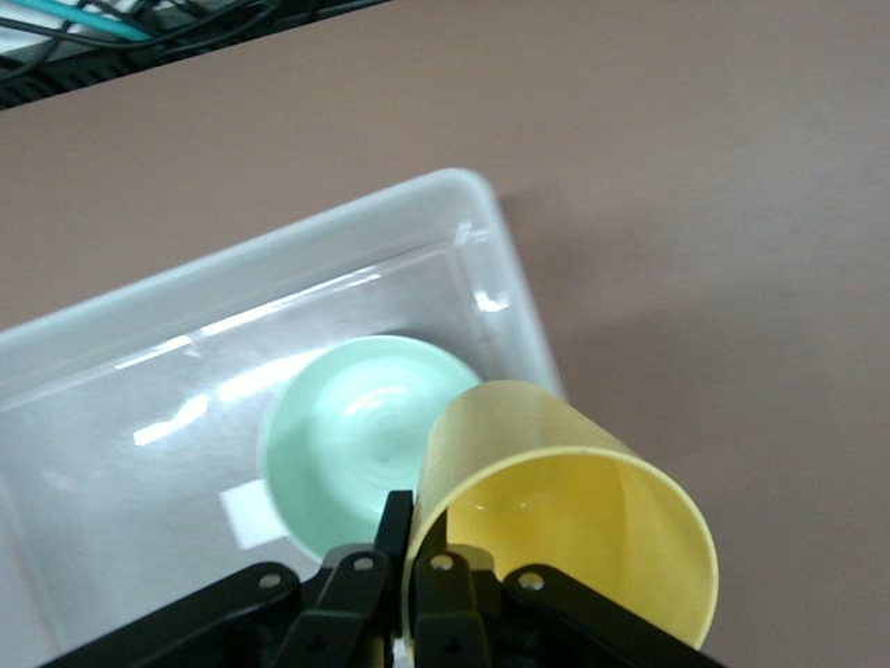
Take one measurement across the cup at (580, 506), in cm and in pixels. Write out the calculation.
Real span ≈ 7.7 cm
Edge pixels: (423, 466), (712, 541)
Span in the image = √((712 - 423)² + (541 - 466)²) = 299 px
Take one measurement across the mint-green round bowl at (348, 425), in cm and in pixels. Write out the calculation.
Real span ≈ 11.7 cm
Edge pixels: (291, 533), (408, 338)
Span in the image = √((408 - 291)² + (533 - 338)²) = 227 px
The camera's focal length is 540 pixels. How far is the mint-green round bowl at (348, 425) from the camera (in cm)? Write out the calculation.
Distance = focal length · real span / span in the image = 540 · 11.7 / 227 = 27.8 cm
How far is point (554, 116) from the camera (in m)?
0.303
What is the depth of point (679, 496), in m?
0.131
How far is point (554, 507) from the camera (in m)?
0.202
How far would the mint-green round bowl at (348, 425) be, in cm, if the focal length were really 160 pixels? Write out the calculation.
Distance = focal length · real span / span in the image = 160 · 11.7 / 227 = 8.2 cm
